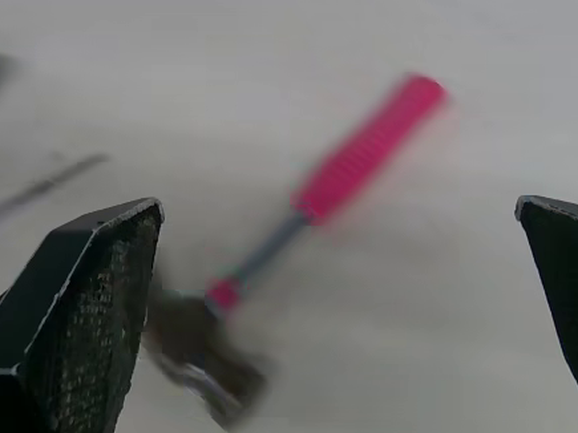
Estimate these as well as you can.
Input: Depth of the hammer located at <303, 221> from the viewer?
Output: Maybe 21.3 centimeters.
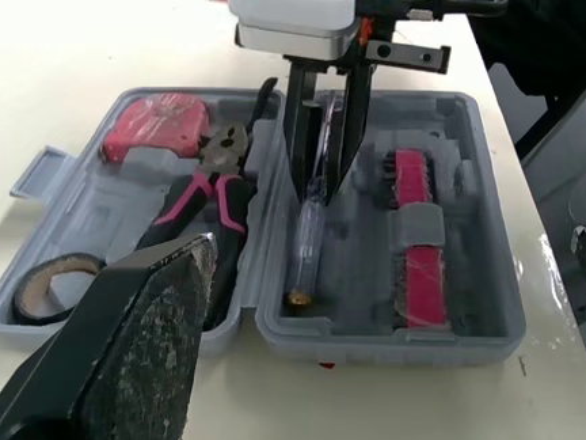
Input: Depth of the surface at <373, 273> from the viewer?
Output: Maybe 26.0 centimeters.
